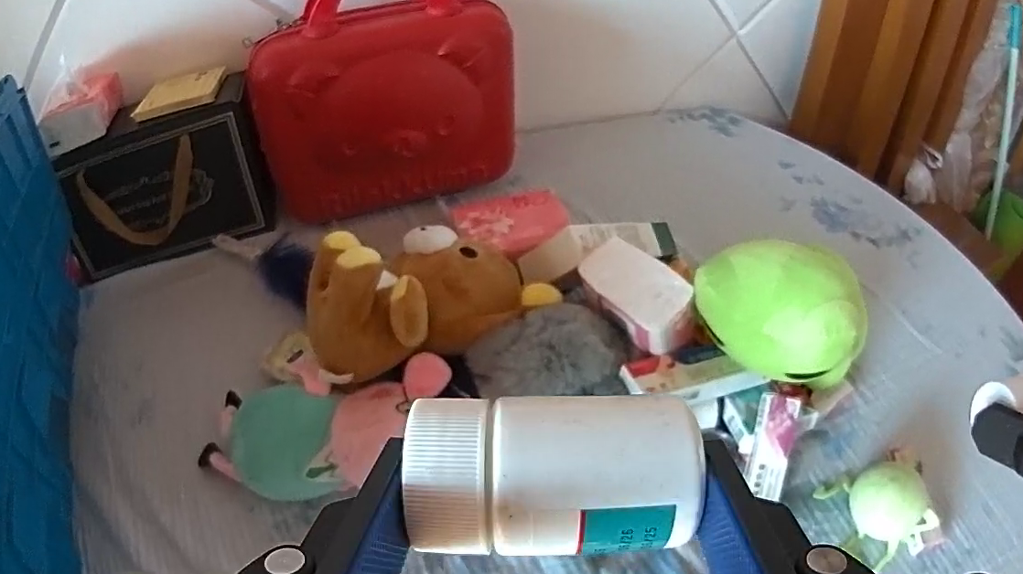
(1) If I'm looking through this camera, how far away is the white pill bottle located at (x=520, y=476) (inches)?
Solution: The distance from the camera to the white pill bottle located at (x=520, y=476) is 3.8 in.
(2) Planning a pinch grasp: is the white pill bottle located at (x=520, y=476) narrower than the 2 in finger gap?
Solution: Yes.
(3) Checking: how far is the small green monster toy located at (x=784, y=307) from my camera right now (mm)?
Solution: Seen from the camera, the small green monster toy located at (x=784, y=307) lies at a depth of 368 mm.
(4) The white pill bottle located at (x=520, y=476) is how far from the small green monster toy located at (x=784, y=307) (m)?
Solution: Taking depth into account, the small green monster toy located at (x=784, y=307) and the white pill bottle located at (x=520, y=476) are 0.318 m apart.
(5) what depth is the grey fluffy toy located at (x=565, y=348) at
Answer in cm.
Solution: The range from the camera to the grey fluffy toy located at (x=565, y=348) is 39.9 cm.
